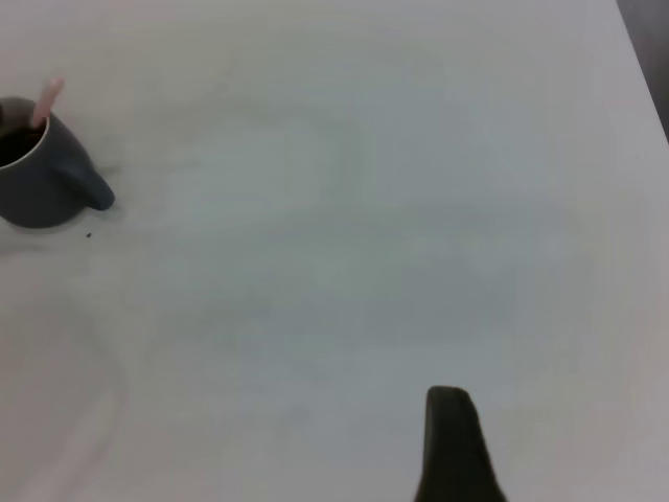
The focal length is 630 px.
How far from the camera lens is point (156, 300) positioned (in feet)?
1.73

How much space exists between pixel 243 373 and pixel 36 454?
16.0 centimetres

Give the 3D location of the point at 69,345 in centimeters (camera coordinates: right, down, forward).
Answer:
(-20.8, 7.2, 51.3)

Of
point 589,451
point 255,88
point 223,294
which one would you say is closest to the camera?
point 589,451

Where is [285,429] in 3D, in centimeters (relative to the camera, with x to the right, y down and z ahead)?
(-3.2, 12.8, 47.0)

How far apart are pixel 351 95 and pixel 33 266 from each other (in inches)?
13.00

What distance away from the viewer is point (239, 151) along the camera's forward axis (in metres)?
0.60

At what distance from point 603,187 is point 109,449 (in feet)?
1.49

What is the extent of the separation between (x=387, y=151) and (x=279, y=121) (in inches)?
4.31

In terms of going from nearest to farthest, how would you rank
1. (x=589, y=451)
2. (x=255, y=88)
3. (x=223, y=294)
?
(x=589, y=451) → (x=223, y=294) → (x=255, y=88)

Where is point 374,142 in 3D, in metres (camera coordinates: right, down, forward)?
(0.043, -0.106, 0.595)

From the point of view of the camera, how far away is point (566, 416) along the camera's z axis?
0.46 metres

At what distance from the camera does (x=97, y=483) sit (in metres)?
0.46

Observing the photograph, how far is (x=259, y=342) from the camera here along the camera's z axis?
0.51 meters

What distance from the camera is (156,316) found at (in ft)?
1.71

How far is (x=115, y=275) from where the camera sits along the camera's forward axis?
543 millimetres

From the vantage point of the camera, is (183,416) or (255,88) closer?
(183,416)

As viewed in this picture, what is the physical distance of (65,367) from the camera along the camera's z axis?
504 mm

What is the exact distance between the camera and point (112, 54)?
0.67 meters

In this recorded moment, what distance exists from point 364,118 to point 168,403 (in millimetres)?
315

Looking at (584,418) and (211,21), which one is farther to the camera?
(211,21)

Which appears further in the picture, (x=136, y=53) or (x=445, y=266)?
(x=136, y=53)

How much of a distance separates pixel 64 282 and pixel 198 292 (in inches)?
4.55
